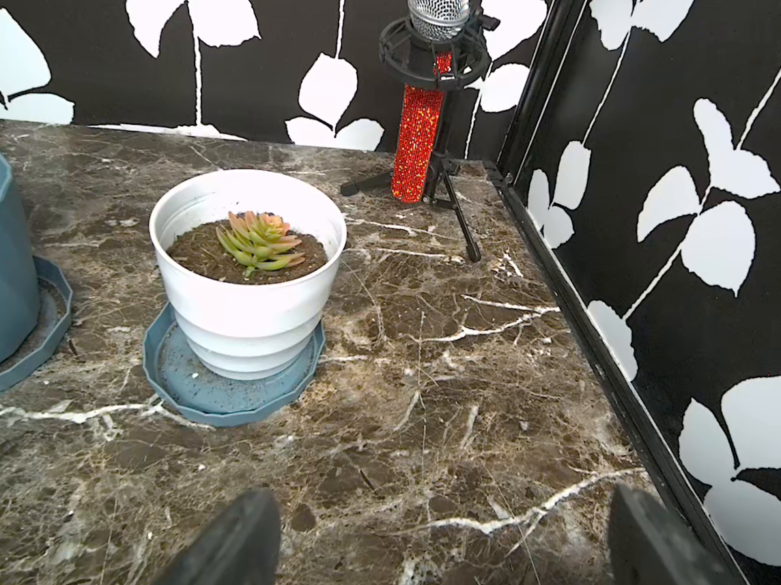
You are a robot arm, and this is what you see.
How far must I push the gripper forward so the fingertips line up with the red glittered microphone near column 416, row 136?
roughly 40.8 centimetres
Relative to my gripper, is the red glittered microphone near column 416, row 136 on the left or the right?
left
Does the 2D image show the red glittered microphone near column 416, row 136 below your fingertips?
no
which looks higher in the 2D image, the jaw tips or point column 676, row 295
point column 676, row 295
